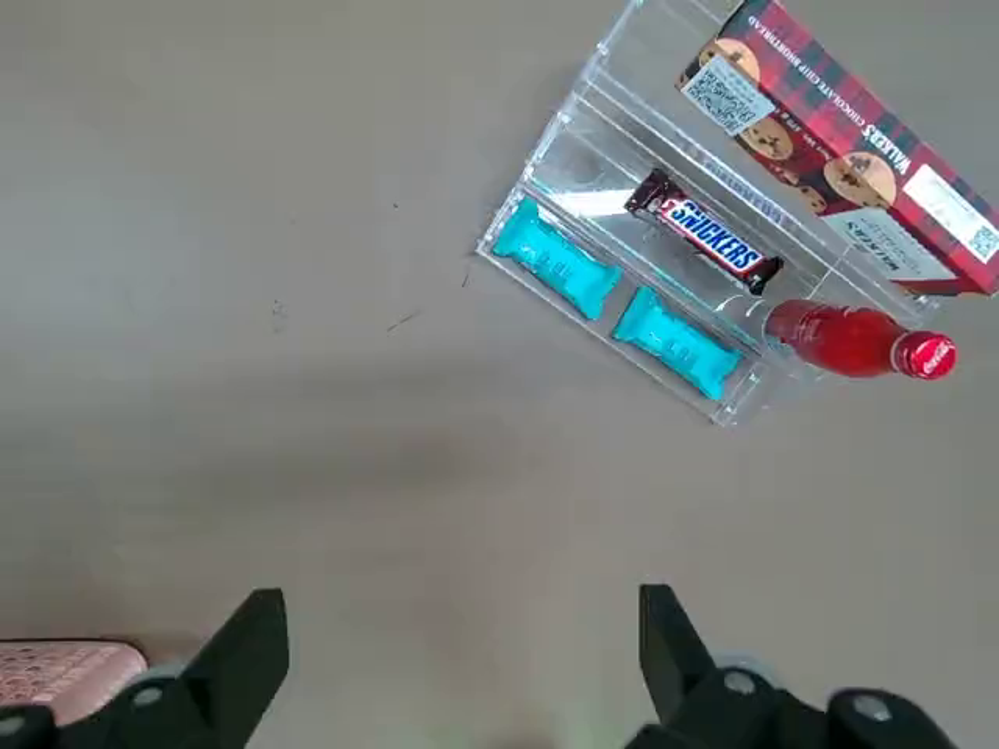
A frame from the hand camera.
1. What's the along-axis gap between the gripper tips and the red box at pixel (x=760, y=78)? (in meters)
0.225 meters
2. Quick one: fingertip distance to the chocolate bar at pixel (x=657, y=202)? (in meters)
0.424 meters
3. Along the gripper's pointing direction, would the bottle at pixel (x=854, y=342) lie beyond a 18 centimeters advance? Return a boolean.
True
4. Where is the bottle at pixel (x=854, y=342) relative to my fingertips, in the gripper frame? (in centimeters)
Right 25.3 centimeters, up 4.8 centimeters, forward 27.0 centimeters
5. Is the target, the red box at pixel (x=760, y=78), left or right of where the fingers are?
Right
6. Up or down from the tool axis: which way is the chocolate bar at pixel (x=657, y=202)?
Up
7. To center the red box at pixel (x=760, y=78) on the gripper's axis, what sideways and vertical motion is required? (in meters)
Right 0.161 meters, up 0.207 meters
